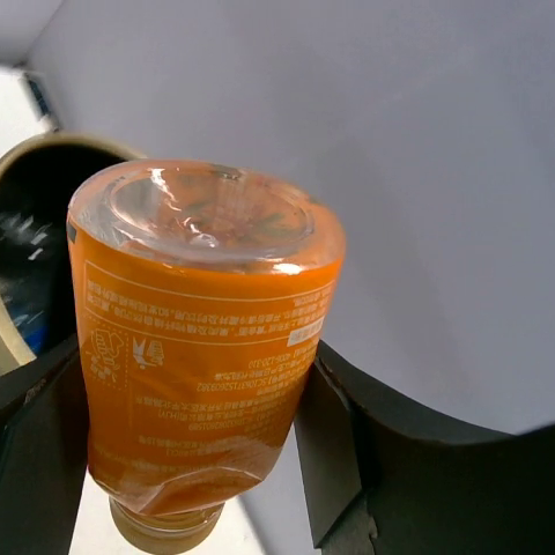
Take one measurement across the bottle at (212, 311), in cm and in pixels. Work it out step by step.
True span ≈ 8.4 cm
Opposite edges: (199, 162), (230, 497)
Apparent span = √((230 − 199)² + (497 − 162)²) = 336 px
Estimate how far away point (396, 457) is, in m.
0.061
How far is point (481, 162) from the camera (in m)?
0.436
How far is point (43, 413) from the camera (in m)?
0.090
